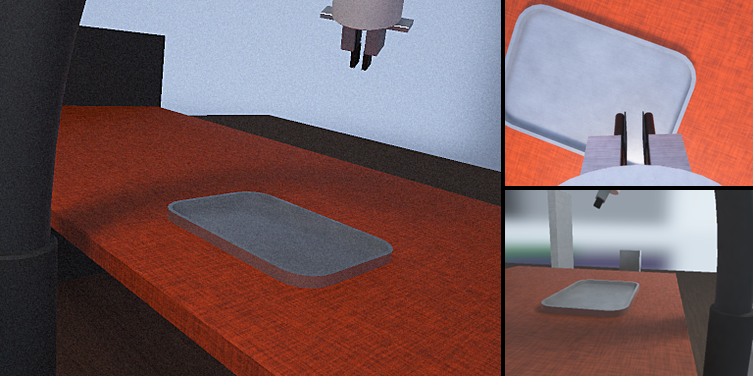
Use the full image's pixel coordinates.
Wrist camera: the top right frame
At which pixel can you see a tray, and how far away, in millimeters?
(588,81), 381 millimeters

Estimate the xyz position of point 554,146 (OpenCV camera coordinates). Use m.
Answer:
(-0.122, 0.088, 0.399)

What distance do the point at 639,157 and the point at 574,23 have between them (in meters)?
0.23

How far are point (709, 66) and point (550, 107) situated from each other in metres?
0.26

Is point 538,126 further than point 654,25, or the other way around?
point 538,126

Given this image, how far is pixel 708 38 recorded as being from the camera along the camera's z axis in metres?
0.36

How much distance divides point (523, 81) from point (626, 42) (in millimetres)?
177

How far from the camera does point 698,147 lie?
37.7 centimetres

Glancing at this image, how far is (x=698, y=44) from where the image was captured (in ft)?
1.20

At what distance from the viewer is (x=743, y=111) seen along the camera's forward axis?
366mm

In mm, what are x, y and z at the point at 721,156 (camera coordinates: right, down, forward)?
(145, 100, 375)

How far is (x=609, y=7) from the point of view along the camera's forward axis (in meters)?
0.37

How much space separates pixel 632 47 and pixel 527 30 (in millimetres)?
170

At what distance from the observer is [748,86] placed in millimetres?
363

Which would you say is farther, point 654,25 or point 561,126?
point 561,126

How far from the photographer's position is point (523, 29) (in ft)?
1.26

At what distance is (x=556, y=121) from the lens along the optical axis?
39.2cm
